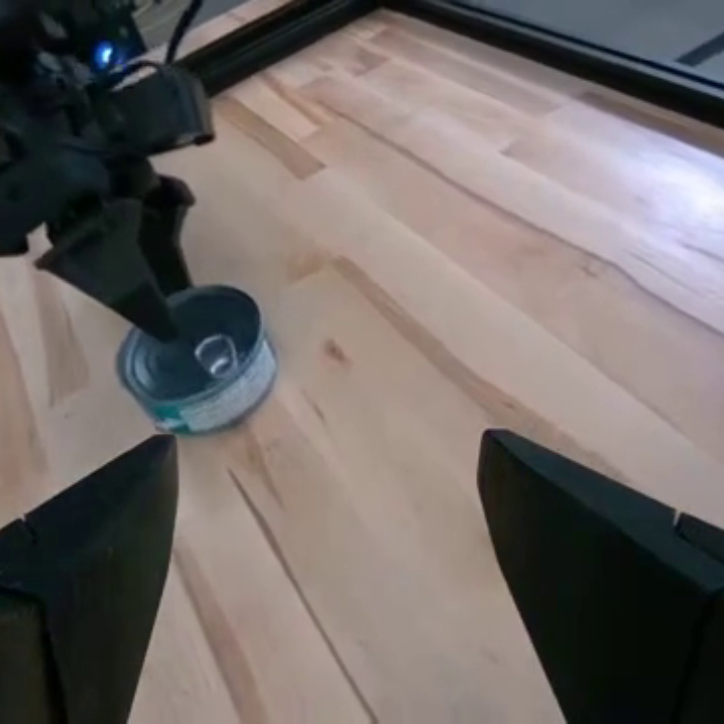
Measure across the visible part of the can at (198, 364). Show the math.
Real size: about 8.1 cm
Edge pixels: (143, 409), (261, 315)
Size in the image = sqrt((261 - 143)^2 + (409 - 315)^2) = 151 px
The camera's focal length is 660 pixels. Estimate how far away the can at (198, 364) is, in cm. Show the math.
Depth = focal length * real size / size in the image = 660 * 8.1 / 151 = 35.4 cm
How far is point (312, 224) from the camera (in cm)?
45.4
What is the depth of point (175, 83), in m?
0.35
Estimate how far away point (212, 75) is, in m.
0.63
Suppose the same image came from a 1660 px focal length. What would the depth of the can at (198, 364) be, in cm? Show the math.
Depth = focal length * real size / size in the image = 1660 * 8.1 / 151 = 89.0 cm
